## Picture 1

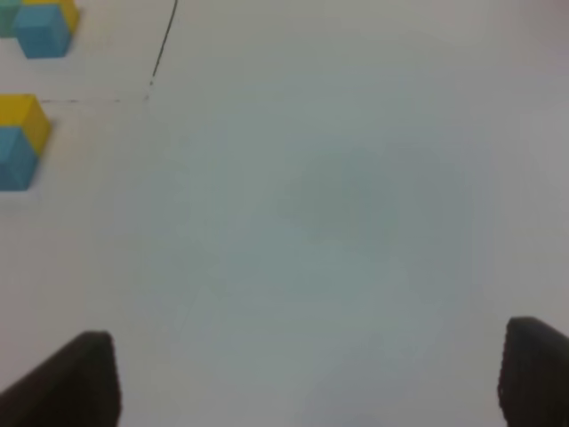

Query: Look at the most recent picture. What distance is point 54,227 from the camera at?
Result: Approximately 37cm.
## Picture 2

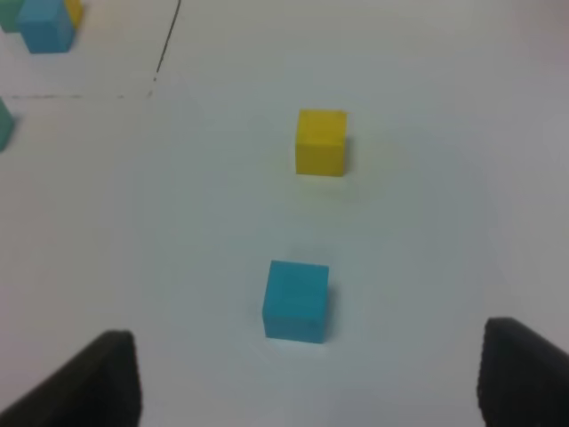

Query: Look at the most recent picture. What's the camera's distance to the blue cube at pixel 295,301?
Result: Approximately 34cm.
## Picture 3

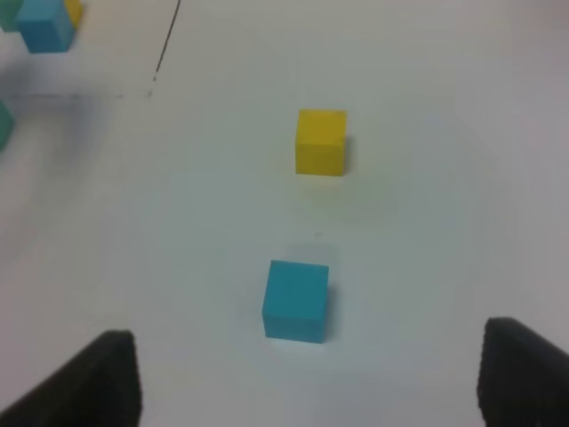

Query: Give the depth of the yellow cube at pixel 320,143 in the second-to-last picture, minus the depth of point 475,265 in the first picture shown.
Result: 9cm.
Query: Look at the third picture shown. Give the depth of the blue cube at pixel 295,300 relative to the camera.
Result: Approximately 34cm.
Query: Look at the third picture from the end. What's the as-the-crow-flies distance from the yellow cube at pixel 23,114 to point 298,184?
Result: Approximately 21cm.
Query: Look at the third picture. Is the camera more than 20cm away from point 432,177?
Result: Yes.
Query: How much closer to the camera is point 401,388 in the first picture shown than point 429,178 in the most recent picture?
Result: 16cm.
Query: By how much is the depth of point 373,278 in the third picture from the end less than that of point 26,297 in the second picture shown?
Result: 6cm.
